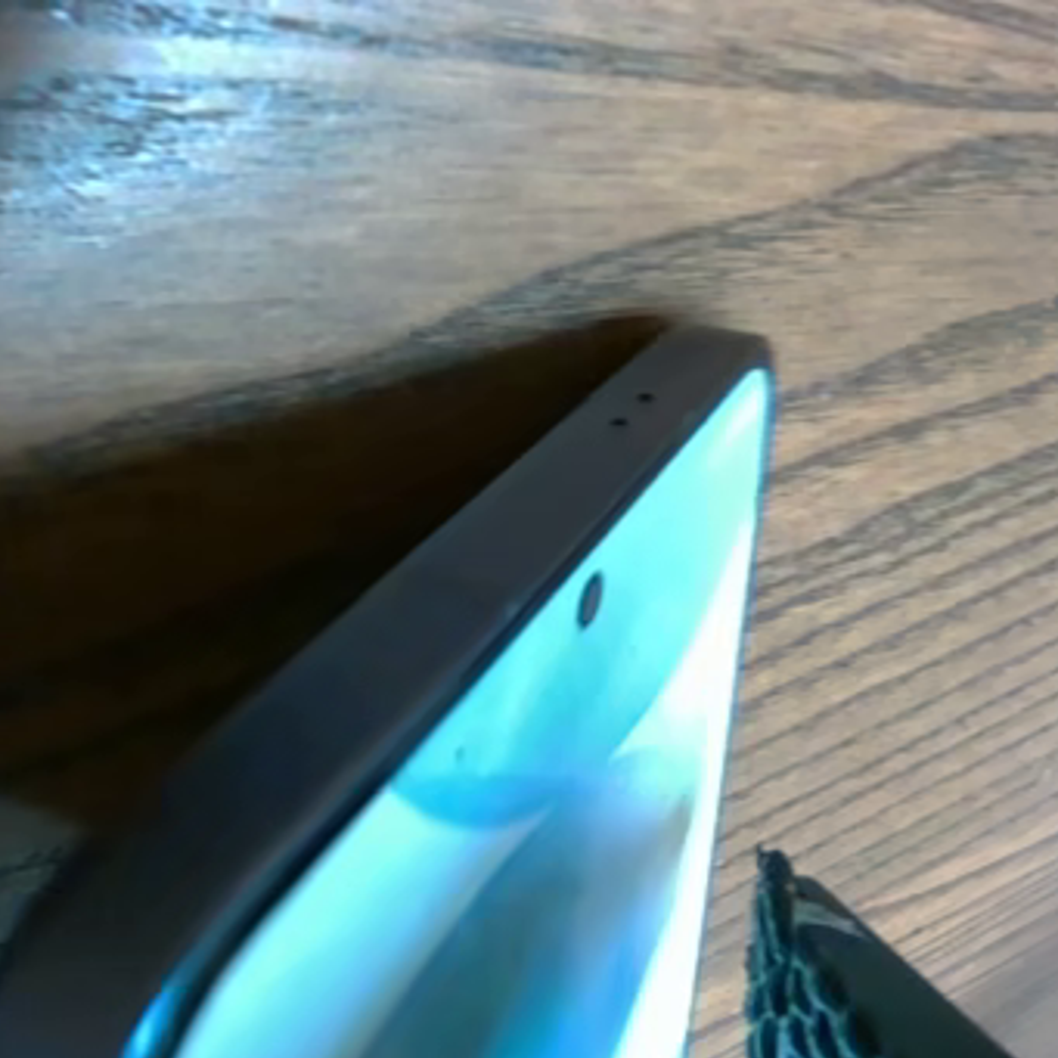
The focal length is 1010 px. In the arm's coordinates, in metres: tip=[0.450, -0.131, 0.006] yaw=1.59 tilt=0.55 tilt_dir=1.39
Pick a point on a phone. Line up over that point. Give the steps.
Phone: at (383, 932)
Going straight down, the gripper lands at: (551, 917)
Error right in the picture ≈ -0.020 m
Error up in the picture ≈ 0.029 m
Picture right, in the arm's axes = (cos(yaw), sin(yaw)) = (cos(1.59), sin(1.59)) = (-0.019, 1.000)
Picture up, in the arm's axes = (-sin(yaw), cos(yaw)) = (-1.000, -0.019)
Move = error right × picture right + error up × picture up = -0.020 × (-0.019, 1.000) + 0.029 × (-1.000, -0.019) = (-0.029, -0.021) m
Target = tip + move = (0.450, -0.131) + (-0.029, -0.021) = (0.421, -0.152) m
Length of the move = √((-0.029)² + (-0.021)²) = 0.036 m
Lined up before moving (within 0.02 m)? 0.036 ≥ 0.02, so no
